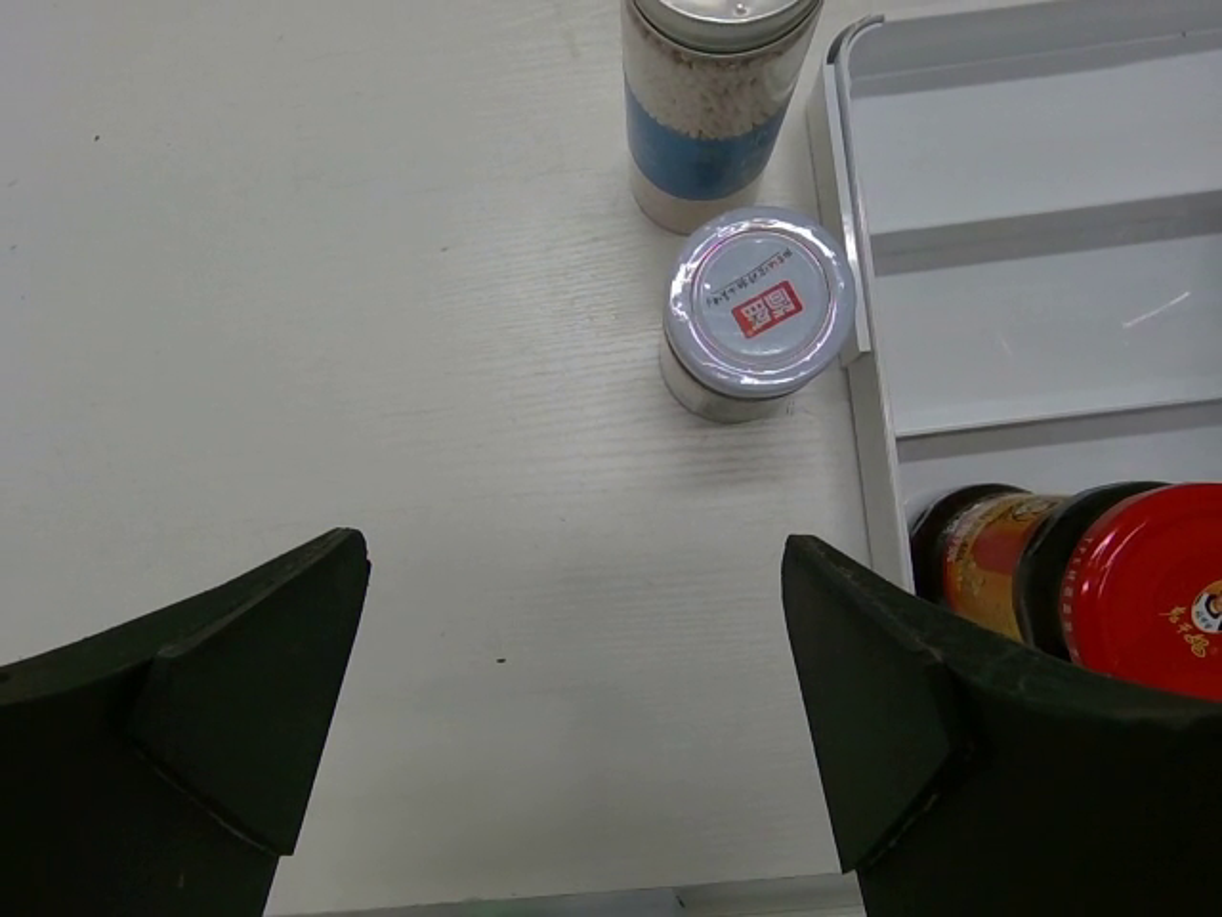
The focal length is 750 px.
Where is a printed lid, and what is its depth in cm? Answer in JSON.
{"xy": [760, 304], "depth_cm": 23.9}
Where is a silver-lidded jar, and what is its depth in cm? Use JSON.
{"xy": [711, 65], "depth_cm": 20.5}
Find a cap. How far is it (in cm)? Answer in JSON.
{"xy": [1142, 577], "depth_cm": 18.3}
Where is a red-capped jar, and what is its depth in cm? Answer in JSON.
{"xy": [1066, 574], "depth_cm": 19.1}
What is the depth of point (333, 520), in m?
0.342
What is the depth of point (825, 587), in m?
0.120
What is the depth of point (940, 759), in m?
0.079
